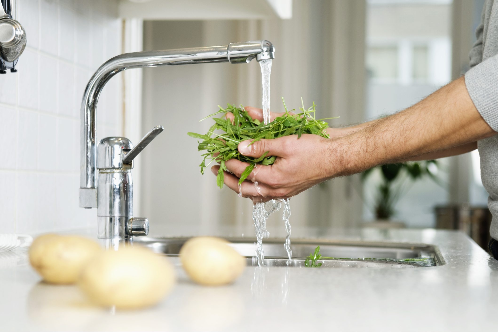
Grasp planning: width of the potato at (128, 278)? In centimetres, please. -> Approximately 6.0 cm
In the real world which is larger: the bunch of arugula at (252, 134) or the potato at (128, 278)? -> The bunch of arugula
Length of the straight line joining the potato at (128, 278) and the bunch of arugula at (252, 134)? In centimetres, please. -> Approximately 39.8 cm
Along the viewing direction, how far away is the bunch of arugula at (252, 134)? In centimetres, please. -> Approximately 106.9 cm
